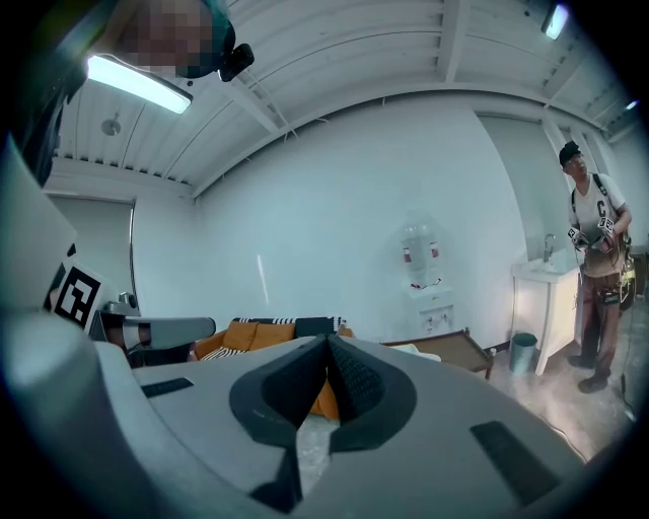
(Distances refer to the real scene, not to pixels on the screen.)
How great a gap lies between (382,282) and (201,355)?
2097mm

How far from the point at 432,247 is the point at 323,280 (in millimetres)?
953

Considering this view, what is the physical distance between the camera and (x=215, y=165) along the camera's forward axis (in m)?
1.81

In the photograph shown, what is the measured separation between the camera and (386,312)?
4.117 feet

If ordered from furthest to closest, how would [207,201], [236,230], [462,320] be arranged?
[207,201], [236,230], [462,320]

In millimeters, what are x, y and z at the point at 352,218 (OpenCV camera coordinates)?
(230, -391, 1334)

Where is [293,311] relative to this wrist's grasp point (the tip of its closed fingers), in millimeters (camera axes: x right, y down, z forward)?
(-349, 483, 1471)

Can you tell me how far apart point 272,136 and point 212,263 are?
77.52 inches

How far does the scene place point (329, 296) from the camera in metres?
1.44

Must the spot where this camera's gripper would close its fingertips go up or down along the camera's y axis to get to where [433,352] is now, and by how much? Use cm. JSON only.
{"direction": "down", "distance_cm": 36.9}

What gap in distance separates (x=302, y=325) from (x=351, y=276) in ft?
2.29

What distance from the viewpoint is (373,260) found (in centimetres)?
128.4

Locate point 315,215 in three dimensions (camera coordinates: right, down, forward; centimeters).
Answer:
(-10.6, -45.5, 145.7)

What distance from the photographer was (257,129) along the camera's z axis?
145.0 centimetres

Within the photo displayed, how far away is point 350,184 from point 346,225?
391 millimetres

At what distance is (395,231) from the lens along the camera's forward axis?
3.962ft

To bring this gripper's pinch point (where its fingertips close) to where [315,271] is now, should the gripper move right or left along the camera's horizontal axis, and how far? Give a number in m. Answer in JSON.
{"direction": "left", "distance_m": 0.098}

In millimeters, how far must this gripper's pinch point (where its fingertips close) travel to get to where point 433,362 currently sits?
77

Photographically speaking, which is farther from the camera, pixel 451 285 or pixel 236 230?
pixel 236 230

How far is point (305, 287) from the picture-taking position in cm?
151.6

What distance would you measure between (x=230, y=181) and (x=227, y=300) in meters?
1.75

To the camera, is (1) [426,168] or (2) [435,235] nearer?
(2) [435,235]

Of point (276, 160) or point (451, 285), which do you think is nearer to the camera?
point (451, 285)

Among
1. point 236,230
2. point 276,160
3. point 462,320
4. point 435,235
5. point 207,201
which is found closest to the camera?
point 435,235

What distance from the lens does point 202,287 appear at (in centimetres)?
200.8

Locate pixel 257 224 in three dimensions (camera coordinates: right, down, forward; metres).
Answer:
(-0.836, -0.449, 1.714)

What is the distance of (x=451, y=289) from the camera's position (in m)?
0.83
